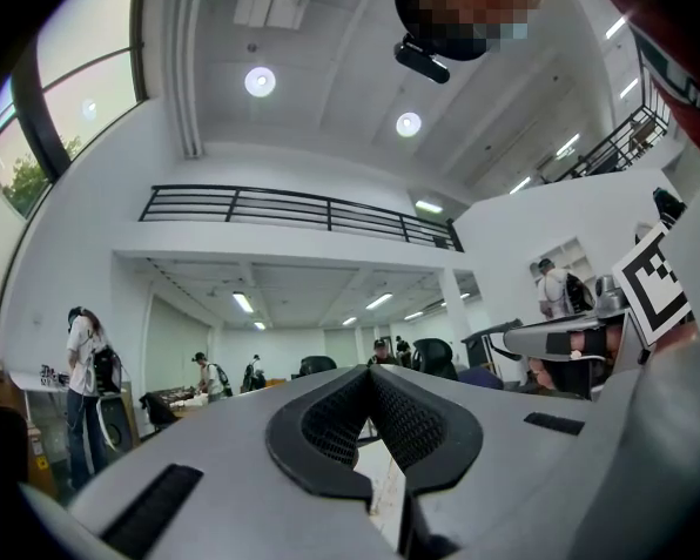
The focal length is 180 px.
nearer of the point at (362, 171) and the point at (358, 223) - The point at (358, 223)
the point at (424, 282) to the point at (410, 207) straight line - 1.8 m
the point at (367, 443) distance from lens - 1.0 m
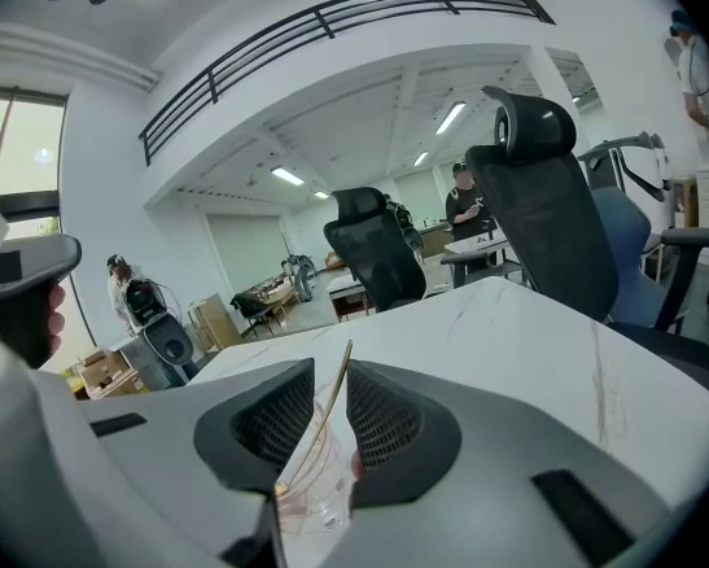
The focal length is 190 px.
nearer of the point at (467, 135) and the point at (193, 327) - The point at (193, 327)
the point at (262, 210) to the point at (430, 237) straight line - 4.3 m
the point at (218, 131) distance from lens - 1.3 m
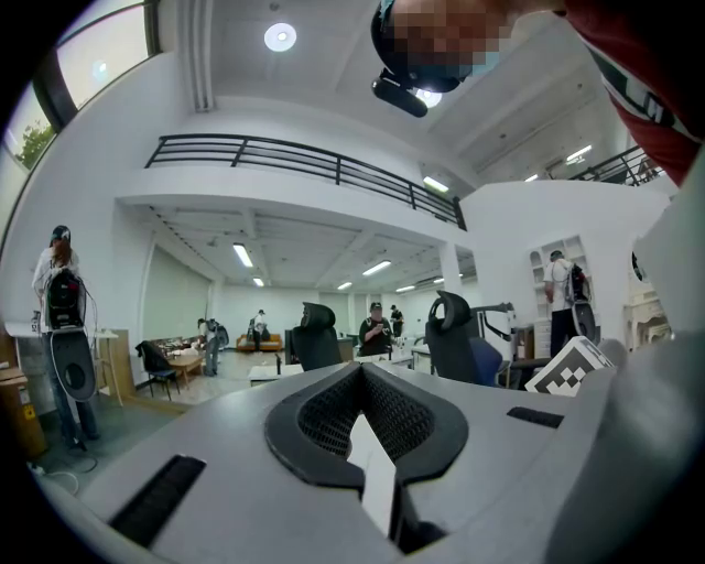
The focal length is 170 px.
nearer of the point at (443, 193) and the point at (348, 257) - The point at (348, 257)
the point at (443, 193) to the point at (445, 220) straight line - 2.8 m
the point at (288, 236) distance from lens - 2.9 m
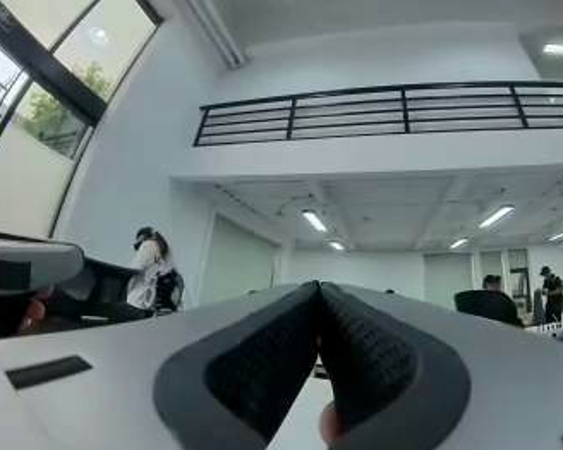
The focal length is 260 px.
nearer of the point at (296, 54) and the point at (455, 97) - The point at (455, 97)
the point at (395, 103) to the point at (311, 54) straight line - 1.8 m
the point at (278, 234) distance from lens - 6.8 m
